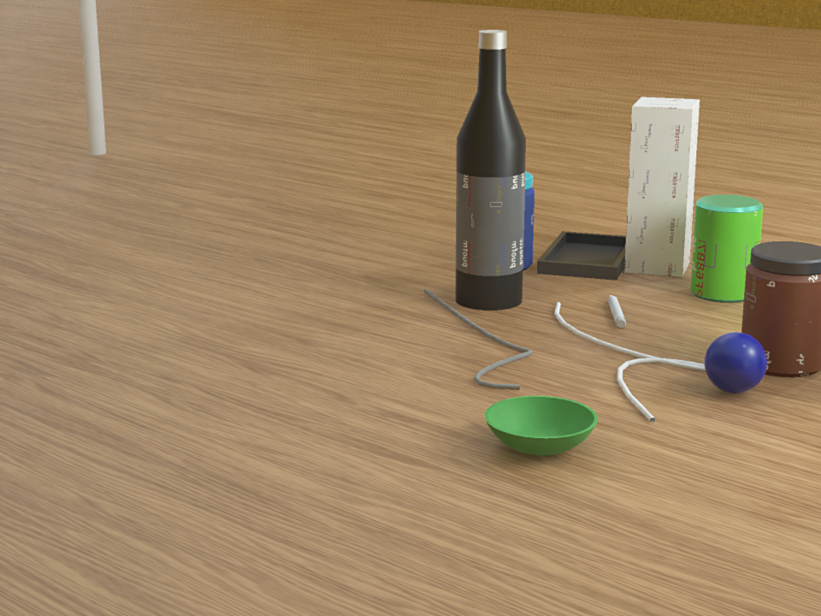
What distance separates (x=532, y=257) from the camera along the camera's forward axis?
1.68 meters

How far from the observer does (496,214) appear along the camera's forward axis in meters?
1.49

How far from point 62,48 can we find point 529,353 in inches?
110.68

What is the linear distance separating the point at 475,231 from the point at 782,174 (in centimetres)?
89.6

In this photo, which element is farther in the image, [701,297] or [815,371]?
[701,297]

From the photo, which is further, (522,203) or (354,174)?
(354,174)

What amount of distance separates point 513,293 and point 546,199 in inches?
21.30

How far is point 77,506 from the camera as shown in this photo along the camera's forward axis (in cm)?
105.2

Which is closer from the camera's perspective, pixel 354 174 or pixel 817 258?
pixel 817 258

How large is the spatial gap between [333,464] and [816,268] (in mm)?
499

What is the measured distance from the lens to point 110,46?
12.741 feet

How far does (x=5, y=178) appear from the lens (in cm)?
219.5

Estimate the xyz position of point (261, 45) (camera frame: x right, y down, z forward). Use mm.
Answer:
(-423, -743, 3894)

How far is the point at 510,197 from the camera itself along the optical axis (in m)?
1.49

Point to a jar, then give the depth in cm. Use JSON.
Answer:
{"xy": [785, 306], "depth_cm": 129.3}

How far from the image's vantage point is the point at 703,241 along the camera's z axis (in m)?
1.54

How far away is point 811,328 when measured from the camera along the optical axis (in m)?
1.30

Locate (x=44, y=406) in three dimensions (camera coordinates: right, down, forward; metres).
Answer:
(-0.334, 0.090, 1.251)
